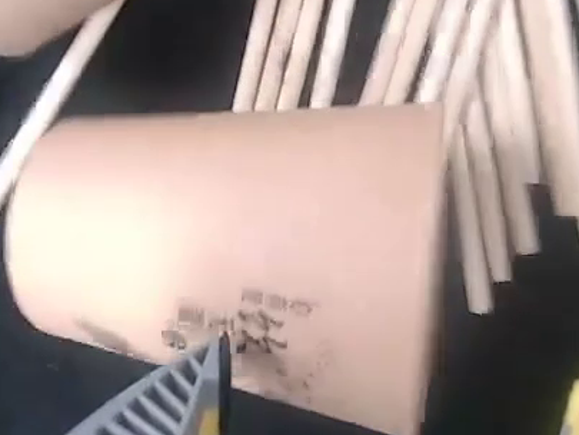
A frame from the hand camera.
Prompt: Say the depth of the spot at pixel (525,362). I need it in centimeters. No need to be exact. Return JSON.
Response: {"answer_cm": 18}

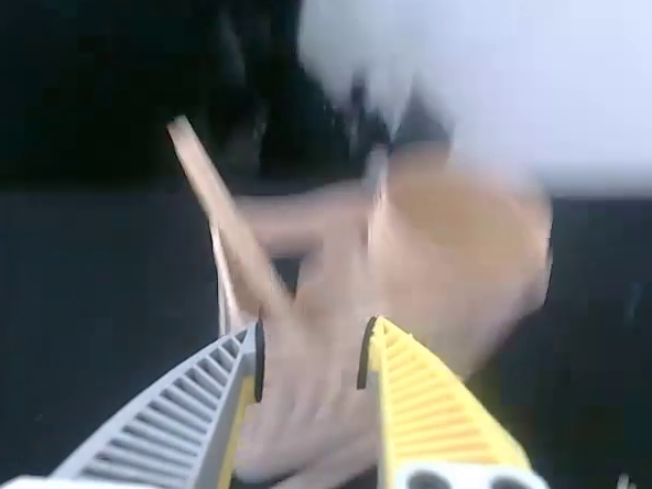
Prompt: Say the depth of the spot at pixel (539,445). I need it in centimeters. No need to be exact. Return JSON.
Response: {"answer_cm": 32}

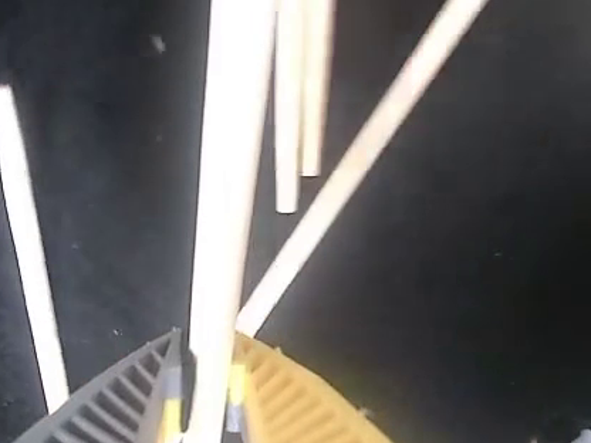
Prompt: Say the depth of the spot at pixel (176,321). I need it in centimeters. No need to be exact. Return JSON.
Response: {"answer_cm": 17}

